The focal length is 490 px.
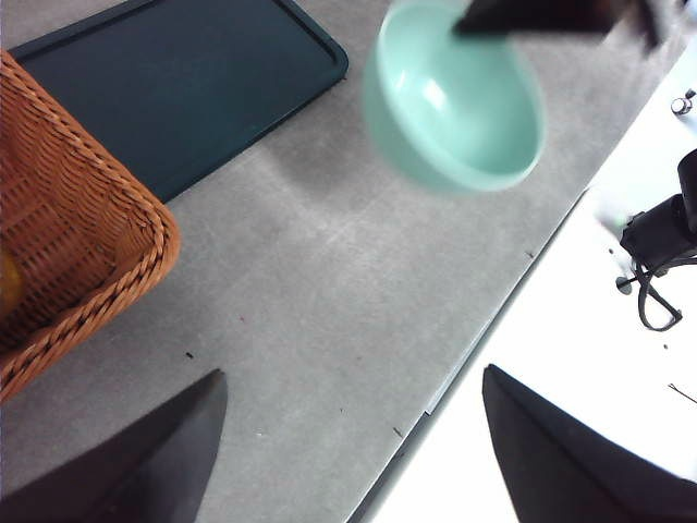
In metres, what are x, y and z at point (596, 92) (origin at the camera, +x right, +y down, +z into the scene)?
(0.295, -0.210, 0.614)

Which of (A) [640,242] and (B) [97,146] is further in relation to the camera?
(A) [640,242]

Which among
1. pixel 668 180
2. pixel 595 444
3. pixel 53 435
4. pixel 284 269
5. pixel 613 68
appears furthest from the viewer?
pixel 613 68

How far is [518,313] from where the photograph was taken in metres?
0.44

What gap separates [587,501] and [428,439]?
1.016ft

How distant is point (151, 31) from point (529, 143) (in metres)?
0.33

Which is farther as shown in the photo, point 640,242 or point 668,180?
point 668,180

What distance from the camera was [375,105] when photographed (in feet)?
1.02

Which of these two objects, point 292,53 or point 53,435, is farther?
point 292,53

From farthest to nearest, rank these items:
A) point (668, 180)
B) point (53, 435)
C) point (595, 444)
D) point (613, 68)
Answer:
point (613, 68), point (668, 180), point (53, 435), point (595, 444)

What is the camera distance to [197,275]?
36.1 cm

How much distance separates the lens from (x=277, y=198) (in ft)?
1.34

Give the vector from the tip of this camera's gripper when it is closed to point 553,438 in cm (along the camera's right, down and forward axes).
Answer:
(3.3, 0.1, -3.8)

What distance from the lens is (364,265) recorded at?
16.13 inches

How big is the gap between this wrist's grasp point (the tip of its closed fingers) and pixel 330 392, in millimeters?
246

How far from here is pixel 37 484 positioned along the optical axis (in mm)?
75

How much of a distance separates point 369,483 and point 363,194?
0.23m

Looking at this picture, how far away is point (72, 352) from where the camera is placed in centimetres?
31.5

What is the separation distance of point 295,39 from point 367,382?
331 mm

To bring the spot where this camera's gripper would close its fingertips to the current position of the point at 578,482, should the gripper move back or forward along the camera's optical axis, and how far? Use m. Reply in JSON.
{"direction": "back", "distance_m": 0.045}

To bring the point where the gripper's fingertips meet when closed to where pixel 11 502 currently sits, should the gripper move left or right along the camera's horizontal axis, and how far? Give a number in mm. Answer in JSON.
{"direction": "left", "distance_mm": 50}

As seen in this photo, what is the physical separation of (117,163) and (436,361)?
0.884ft

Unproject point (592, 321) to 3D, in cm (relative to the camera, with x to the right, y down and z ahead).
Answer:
(22.0, 5.6, 46.4)

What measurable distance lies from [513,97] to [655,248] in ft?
0.78

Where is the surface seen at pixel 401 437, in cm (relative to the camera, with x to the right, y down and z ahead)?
(3.3, 12.9, 36.4)

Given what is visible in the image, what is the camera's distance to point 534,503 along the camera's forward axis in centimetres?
9.4

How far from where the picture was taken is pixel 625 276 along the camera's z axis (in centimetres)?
50.0
